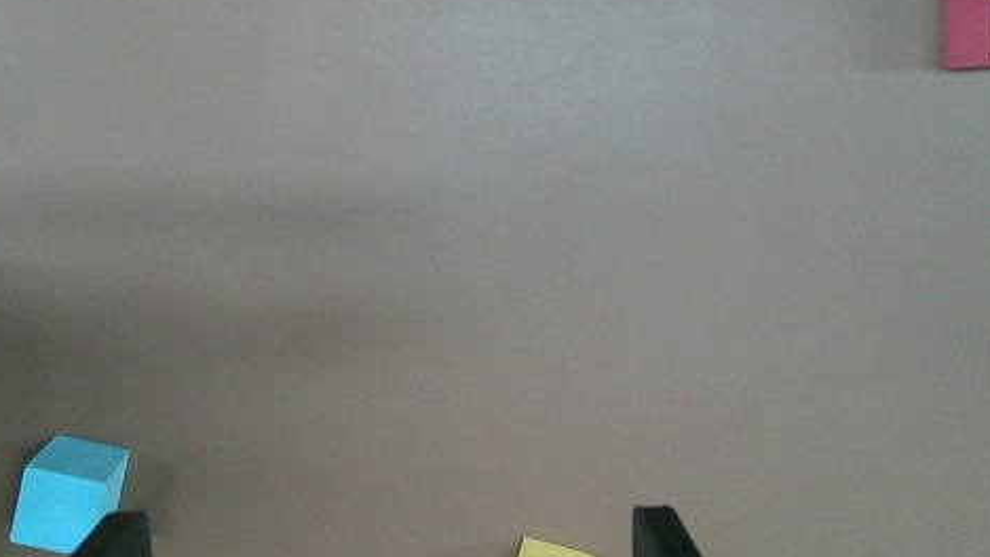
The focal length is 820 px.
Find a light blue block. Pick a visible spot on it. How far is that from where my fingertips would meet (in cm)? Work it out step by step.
Where the fingertips would meet: pixel (394, 522), depth ~ 16.4 cm
Light blue block: pixel (74, 475), depth ~ 59.6 cm
Forward = object depth - fingertip depth = 59.6 - 16.4 = 43.2 cm
Right of the fingertips ~ -26.3 cm
Down from the fingertips ~ 12.4 cm
Straight-line distance = sqrt(forward**2 + right**2 + down**2) = sqrt(43.2**2 + (-26.3)**2 + 12.4**2) = 52.1 cm
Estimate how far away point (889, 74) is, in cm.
63.7
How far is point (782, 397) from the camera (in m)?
0.671
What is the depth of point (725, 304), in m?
0.657
